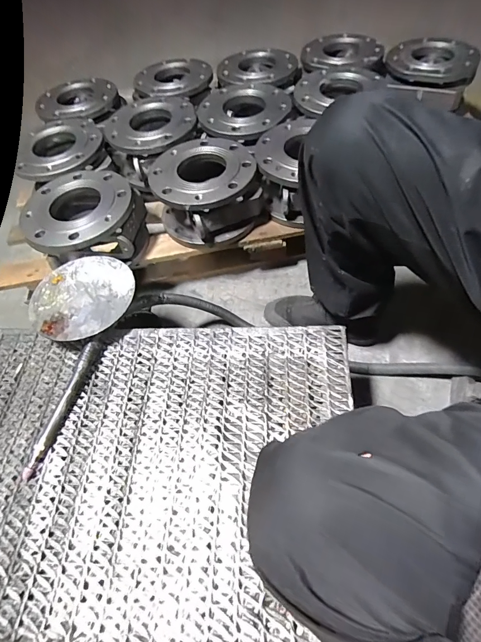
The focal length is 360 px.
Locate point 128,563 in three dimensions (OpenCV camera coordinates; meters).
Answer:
(-0.128, 0.275, 0.406)

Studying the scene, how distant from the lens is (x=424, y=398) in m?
0.69

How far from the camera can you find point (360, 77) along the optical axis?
2.840 feet

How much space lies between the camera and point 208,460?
0.45 meters

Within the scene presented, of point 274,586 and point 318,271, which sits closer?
point 274,586

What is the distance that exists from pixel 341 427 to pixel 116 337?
402 millimetres

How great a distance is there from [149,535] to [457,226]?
1.576 feet

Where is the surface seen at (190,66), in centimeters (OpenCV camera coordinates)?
(-13.6, -68.8, 96.3)

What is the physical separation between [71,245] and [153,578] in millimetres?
512

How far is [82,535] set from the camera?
0.43 metres

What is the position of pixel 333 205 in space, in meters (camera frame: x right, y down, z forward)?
(0.110, -0.136, 0.419)

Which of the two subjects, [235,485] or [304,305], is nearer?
[235,485]

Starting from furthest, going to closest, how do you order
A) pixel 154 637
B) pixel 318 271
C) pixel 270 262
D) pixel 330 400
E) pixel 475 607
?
pixel 270 262 → pixel 318 271 → pixel 330 400 → pixel 154 637 → pixel 475 607

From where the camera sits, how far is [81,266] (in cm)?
60.6

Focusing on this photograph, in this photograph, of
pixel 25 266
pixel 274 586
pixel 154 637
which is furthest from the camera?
pixel 25 266

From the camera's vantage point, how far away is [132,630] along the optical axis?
36.9 centimetres

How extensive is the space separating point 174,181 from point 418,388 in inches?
24.55

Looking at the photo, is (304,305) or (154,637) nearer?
(154,637)

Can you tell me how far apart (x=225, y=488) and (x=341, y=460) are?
0.766ft

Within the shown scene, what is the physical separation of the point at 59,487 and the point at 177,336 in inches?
9.90

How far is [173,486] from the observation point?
443 mm

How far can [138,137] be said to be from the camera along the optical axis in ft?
2.58

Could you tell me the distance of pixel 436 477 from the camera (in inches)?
9.35
